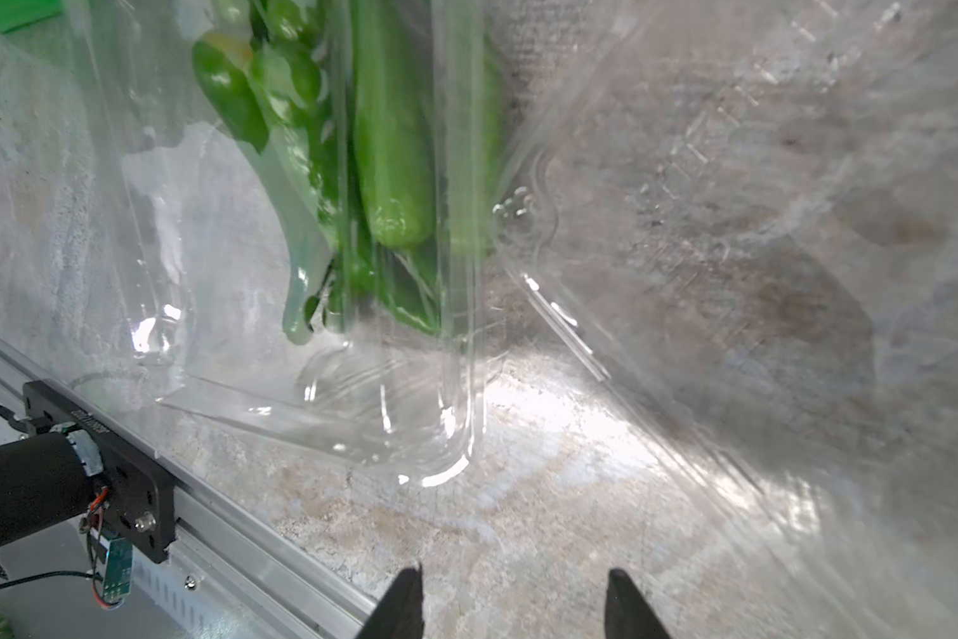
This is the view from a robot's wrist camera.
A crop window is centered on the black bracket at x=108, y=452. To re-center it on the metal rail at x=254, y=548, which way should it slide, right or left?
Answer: right
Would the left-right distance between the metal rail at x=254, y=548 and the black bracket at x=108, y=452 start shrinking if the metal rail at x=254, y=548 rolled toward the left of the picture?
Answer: yes
